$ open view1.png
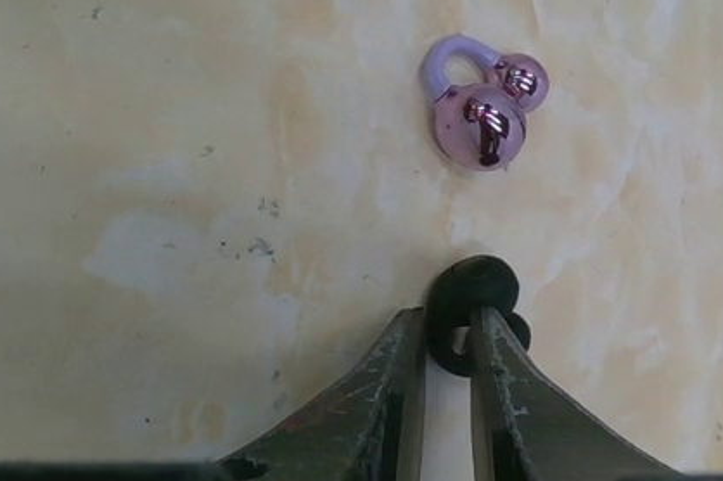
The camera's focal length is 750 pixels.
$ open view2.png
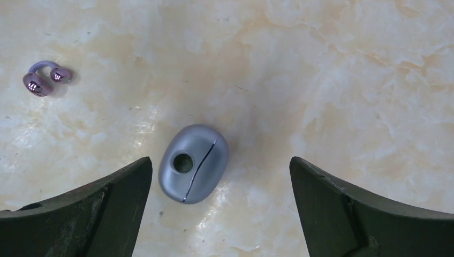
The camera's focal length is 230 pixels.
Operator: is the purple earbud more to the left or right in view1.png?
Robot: right
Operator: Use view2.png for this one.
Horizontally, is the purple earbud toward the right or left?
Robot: left
